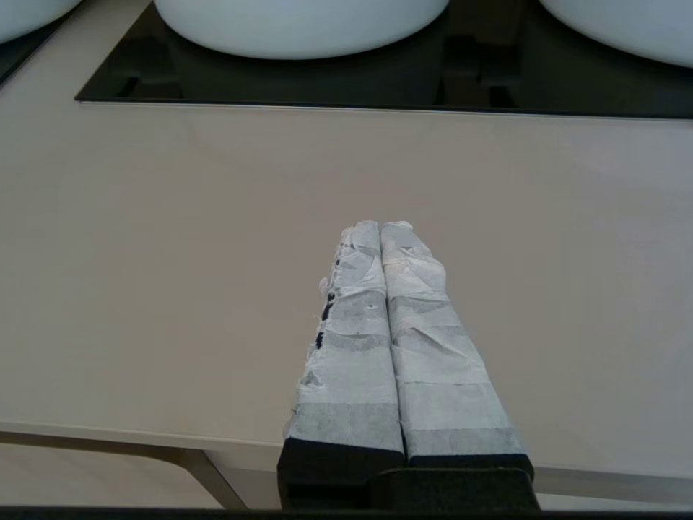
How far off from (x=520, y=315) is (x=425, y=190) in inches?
4.44

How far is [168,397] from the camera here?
0.234 metres

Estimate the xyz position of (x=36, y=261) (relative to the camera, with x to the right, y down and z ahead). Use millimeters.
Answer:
(-198, 1, 294)

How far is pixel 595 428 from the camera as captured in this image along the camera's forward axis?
0.220 metres

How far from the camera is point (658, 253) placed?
288 mm

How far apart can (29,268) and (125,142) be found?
0.429ft

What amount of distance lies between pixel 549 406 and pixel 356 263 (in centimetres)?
17.2

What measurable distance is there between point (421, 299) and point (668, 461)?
0.192 meters

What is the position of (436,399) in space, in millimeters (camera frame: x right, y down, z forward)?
(15, 23, 78)

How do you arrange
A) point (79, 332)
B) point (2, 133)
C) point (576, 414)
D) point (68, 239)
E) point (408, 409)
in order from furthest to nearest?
point (2, 133), point (68, 239), point (79, 332), point (576, 414), point (408, 409)

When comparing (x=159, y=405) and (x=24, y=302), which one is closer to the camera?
(x=159, y=405)

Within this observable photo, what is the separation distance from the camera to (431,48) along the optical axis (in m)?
0.455

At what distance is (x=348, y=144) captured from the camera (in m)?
0.364

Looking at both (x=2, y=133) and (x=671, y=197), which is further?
(x=2, y=133)

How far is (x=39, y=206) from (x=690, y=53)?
53.2cm

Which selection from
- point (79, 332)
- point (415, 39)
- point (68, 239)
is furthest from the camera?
point (415, 39)

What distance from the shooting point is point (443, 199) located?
323 millimetres

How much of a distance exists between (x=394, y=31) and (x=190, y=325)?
33.2 centimetres

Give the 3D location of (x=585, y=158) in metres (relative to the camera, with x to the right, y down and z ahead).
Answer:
(0.177, -0.075, 0.348)

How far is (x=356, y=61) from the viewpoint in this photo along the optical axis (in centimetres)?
44.0

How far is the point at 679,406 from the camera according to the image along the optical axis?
8.91 inches

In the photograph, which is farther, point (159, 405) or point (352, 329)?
point (159, 405)

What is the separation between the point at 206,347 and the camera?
0.825ft
